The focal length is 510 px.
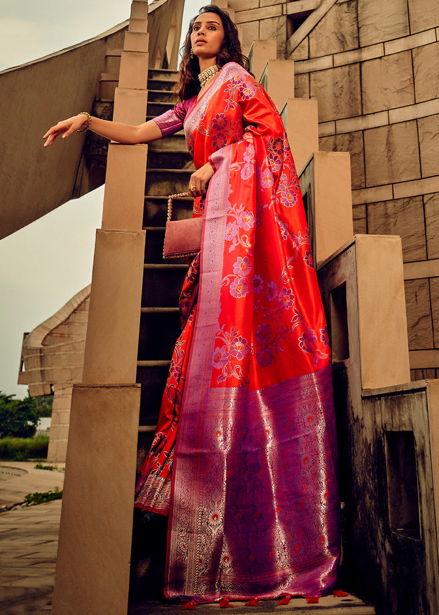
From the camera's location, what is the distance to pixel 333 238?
2334 millimetres

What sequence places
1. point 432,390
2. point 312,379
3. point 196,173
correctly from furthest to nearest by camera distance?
point 196,173 → point 312,379 → point 432,390

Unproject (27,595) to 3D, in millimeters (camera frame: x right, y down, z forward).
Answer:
(-742, 1115, 1962)

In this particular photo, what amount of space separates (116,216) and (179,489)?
1.22m

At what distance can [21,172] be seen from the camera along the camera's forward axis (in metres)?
3.85

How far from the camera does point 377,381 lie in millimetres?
1749

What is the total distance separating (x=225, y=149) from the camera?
2.22 m

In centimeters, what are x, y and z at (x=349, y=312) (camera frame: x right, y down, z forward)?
(49, 2, 192)

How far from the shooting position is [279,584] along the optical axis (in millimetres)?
1645

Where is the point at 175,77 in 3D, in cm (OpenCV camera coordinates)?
(-44, -233, 514)

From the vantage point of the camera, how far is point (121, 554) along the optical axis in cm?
146

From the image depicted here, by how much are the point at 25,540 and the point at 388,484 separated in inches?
112

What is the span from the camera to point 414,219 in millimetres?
4062

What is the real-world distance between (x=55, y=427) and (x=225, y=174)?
9888 millimetres

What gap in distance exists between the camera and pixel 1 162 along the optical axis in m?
3.52

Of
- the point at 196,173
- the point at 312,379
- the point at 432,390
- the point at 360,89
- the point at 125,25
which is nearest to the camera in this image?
the point at 432,390

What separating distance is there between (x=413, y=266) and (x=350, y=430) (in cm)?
245

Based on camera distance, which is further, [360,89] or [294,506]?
[360,89]

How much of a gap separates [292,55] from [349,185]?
3282mm

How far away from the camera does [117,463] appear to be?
1.54 meters

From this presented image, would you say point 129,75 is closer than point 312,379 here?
No

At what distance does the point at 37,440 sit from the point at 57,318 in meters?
7.03

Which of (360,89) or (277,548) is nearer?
(277,548)
